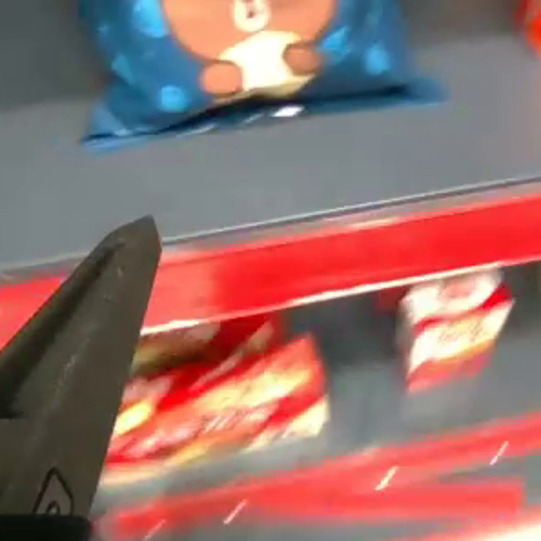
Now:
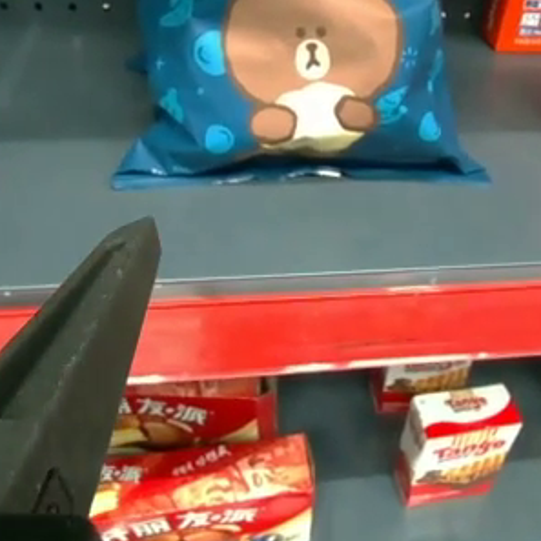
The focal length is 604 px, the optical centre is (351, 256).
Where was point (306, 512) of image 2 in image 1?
[317, 403]
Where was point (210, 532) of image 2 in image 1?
[230, 434]
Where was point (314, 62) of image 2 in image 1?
[252, 14]
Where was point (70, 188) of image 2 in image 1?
[43, 158]
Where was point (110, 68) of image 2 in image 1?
[61, 18]
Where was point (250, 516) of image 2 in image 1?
[265, 416]
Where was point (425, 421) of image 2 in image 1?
[417, 316]
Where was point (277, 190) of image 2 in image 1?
[239, 136]
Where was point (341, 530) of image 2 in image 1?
[352, 413]
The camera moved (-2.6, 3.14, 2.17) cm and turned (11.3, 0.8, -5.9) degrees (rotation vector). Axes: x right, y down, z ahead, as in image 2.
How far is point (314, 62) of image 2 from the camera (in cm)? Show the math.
Same point in image 1: (252, 14)
Lens distortion: small
Without the rotation = (252, 14) rotated by (-11.3, -0.8, 5.9) degrees = (267, 135)
Shift in y = 135 - 62 = 73 px
Pixels from centre = 135 - 256 = -121 px
Depth = (focal length * move down - pixels from centre * move ahead) / shift = (604 * 3.14 - (-121) * 2.17) / 73 = (1896.56 - (-262.57)) / 73 = 2159.13 / 73 = 29.6 cm
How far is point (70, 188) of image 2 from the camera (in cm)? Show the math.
Same point in image 1: (43, 158)
Lens distortion: small
Without the rotation = (43, 158) rotated by (-11.3, -0.8, 5.9) degrees = (43, 246)
Shift in y = 246 - 188 = 58 px
Pixels from centre = 246 - 256 = -10 px
Depth = (focal length * move down - pixels from centre * move ahead) / shift = (604 * 3.14 - (-10) * 2.17) / 58 = (1896.56 - (-21.7)) / 58 = 1918.26 / 58 = 33.1 cm
